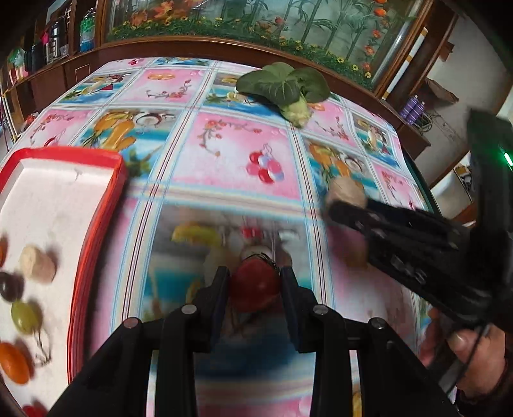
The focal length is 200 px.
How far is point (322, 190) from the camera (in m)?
0.20
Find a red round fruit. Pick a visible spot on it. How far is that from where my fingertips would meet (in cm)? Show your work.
Where the fingertips would meet: at (253, 272), depth ~ 13.1 cm
Red round fruit: at (253, 287), depth ~ 10.4 cm
Forward = object depth - fingertip depth = 10.4 - 13.1 = -2.7 cm
Right of the fingertips ~ 0.0 cm
Down from the fingertips ~ 0.2 cm
Total distance = sqrt(forward**2 + right**2 + down**2) = sqrt((-2.7)**2 + 0.0**2 + 0.2**2) = 2.7 cm
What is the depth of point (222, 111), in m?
0.23
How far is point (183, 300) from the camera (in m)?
0.11
